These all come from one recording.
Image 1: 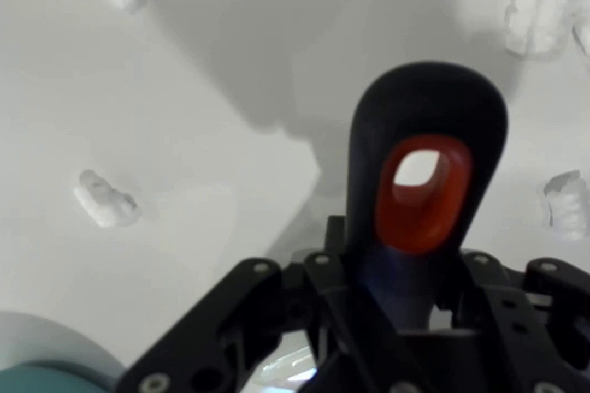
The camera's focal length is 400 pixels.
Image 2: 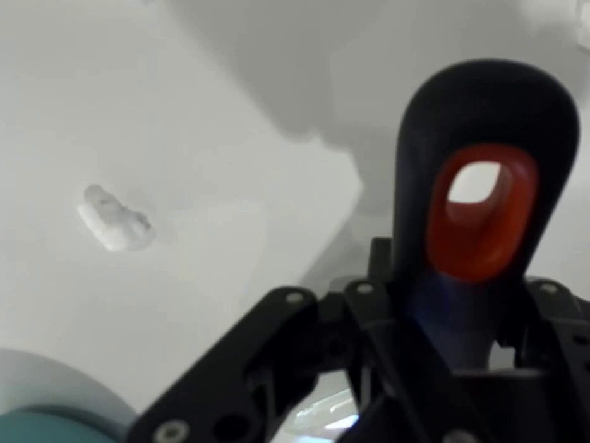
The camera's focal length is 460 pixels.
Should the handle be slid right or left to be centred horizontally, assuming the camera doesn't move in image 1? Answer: Left
